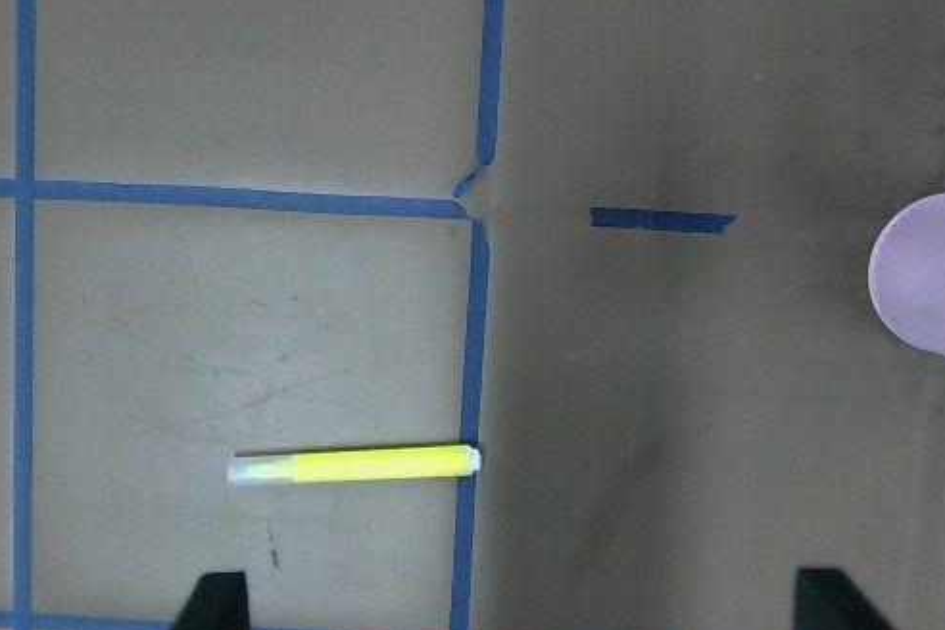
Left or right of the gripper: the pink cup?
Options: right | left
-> right
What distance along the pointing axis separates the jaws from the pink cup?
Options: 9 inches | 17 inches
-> 9 inches
